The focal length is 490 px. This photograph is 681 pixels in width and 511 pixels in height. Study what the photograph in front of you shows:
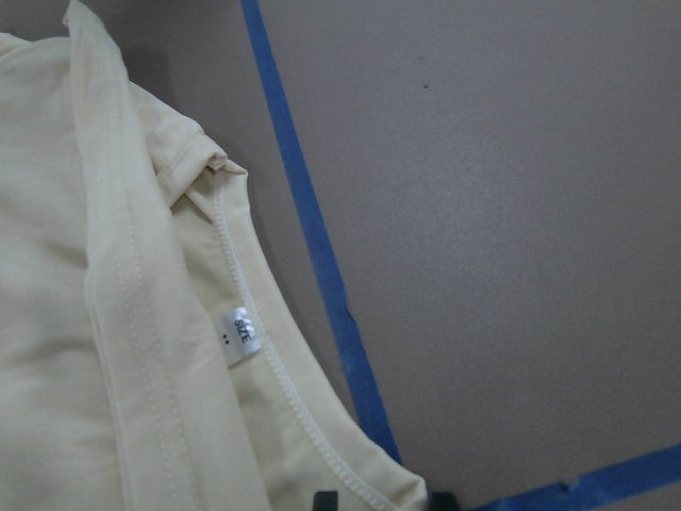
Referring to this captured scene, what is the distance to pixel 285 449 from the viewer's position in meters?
0.17

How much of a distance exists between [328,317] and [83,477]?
3.97 inches

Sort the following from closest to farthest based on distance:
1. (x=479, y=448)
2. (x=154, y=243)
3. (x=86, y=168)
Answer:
(x=479, y=448) → (x=154, y=243) → (x=86, y=168)

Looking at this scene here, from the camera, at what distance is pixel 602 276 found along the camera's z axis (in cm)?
19.0

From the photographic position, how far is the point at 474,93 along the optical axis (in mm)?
242

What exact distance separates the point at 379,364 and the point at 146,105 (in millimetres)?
178

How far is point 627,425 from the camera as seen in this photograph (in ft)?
0.54

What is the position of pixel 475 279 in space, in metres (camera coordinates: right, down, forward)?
(0.053, 0.010, 0.195)

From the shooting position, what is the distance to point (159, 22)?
0.974ft

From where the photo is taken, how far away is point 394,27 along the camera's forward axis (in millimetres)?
272

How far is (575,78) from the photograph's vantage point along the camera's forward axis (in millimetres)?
239

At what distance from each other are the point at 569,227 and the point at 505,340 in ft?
0.19

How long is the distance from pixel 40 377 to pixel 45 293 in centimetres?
4.2

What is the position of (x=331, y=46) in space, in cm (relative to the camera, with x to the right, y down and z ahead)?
(-0.6, -11.4, 27.0)

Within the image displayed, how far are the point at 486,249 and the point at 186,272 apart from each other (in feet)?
0.40

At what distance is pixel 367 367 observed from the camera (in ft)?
0.60

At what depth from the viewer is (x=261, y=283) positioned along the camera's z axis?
0.20 metres

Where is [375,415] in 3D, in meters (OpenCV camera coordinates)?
(0.012, 0.057, 0.174)

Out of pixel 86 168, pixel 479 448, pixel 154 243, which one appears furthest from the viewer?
pixel 86 168

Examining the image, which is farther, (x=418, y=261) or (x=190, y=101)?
(x=190, y=101)

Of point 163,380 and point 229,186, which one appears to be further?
point 229,186

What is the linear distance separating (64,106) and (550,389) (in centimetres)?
26.6
